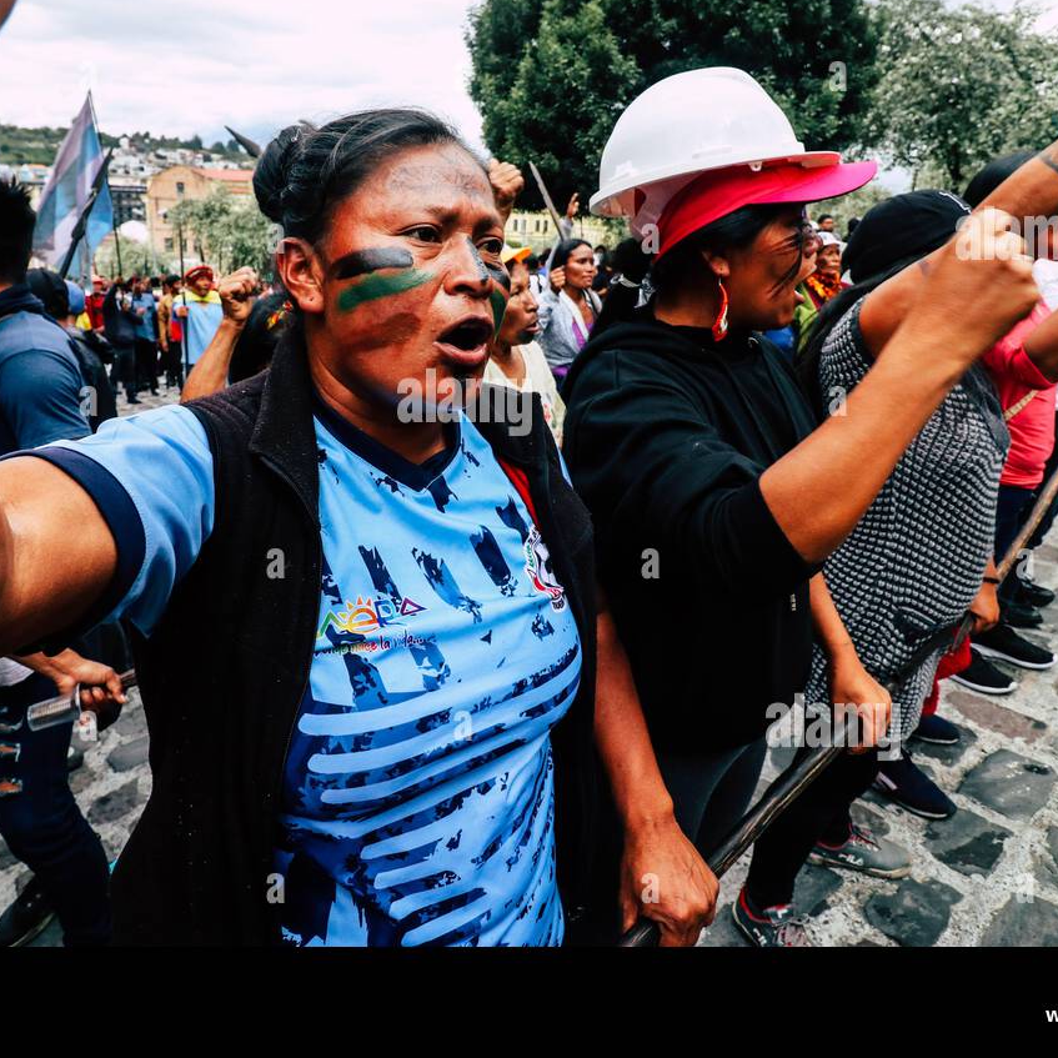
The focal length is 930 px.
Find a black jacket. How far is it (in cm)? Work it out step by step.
Position in the image: (271, 665)
Endpoints: (209, 943), (530, 397)
Size in the image = √((530 - 209)² + (943 - 397)²) = 633 px
Physical size ≈ 44.0 cm
Depth = focal length · physical size / size in the image = 930 · 44.0 / 633 = 64.6 cm
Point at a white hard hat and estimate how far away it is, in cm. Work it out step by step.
Position in the image: (693, 139)
Endpoints: (600, 165), (872, 168)
Size in the image = √((872 - 600)² + (168 - 165)²) = 272 px
Physical size ≈ 28.2 cm
Depth = focal length · physical size / size in the image = 930 · 28.2 / 272 = 96.4 cm
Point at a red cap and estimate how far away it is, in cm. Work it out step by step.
Position in the image: (755, 191)
Endpoints: (658, 220), (876, 165)
Size in the image = √((876 - 658)² + (220 - 165)²) = 225 px
Physical size ≈ 22.3 cm
Depth = focal length · physical size / size in the image = 930 · 22.3 / 225 = 92.2 cm
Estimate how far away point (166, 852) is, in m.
0.656
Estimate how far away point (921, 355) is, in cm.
71.2
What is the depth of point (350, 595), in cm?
65.7
